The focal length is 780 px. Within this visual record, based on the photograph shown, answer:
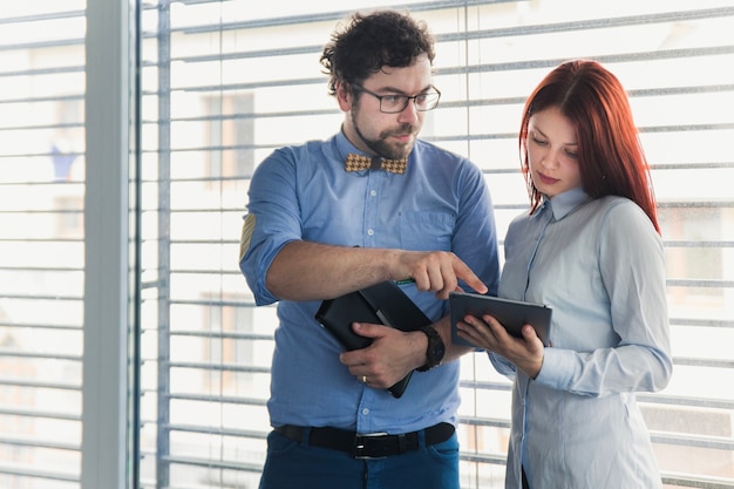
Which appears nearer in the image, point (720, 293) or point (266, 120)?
point (720, 293)

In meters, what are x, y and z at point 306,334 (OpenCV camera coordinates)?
(-0.15, 0.23, 1.98)

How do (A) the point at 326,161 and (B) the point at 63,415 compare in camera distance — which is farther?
(B) the point at 63,415

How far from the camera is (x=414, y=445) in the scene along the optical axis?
6.28 ft

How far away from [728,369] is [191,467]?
1.69m

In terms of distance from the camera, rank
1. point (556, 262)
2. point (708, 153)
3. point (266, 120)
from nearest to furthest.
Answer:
point (556, 262)
point (708, 153)
point (266, 120)

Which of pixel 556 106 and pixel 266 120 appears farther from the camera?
pixel 266 120

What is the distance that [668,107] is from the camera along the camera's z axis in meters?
2.05

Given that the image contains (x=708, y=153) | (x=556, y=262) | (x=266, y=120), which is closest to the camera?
(x=556, y=262)

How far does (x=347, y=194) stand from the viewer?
2.01 metres

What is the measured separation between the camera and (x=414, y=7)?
2.31m

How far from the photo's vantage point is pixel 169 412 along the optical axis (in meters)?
2.63

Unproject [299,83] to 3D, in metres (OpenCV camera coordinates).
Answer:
(-0.21, -0.51, 2.46)

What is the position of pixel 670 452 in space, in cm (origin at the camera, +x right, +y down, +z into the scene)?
(81, 56, 208)

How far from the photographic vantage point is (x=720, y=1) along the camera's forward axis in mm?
1987

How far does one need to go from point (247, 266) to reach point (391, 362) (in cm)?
42

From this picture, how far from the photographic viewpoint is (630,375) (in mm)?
1533

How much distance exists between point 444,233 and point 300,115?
0.72 metres

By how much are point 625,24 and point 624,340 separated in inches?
37.6

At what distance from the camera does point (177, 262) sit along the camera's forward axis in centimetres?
258

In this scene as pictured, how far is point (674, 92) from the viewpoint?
2037mm

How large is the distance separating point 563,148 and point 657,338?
1.49 feet

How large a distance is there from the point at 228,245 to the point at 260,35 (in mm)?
681
